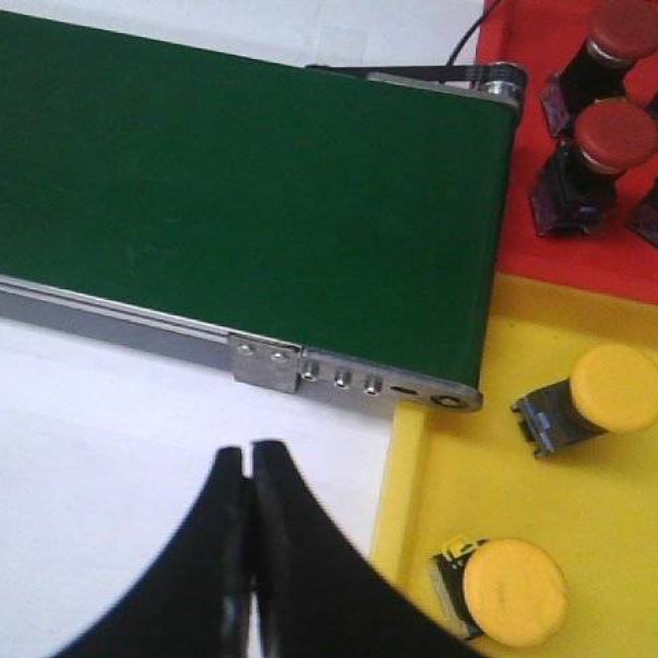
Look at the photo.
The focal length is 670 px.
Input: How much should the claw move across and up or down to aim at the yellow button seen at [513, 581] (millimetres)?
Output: Right by 96 mm, down by 112 mm.
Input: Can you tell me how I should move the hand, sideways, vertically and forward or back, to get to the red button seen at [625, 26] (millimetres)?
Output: Right by 189 mm, up by 86 mm, forward by 280 mm.
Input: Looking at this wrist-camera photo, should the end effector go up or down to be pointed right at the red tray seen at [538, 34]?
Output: Up.
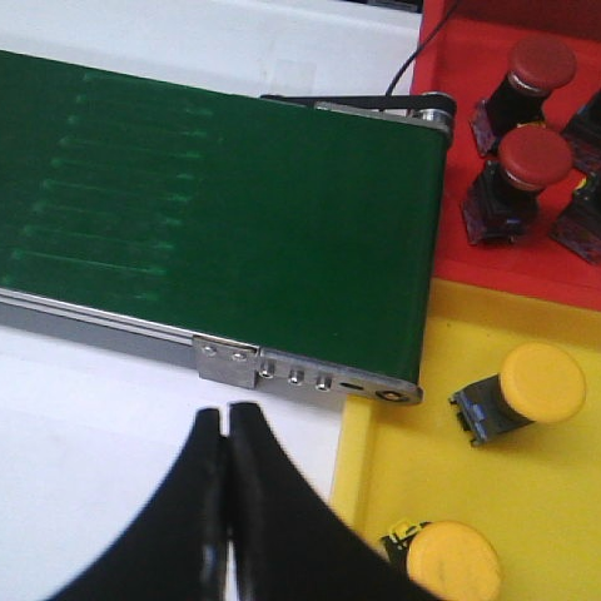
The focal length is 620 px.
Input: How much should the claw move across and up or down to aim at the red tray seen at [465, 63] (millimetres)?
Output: Right by 173 mm, up by 64 mm.
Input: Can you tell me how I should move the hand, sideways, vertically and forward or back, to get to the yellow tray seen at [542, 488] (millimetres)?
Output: Right by 169 mm, down by 150 mm, forward by 181 mm.
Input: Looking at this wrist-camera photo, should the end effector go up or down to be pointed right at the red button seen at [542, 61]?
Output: Up.
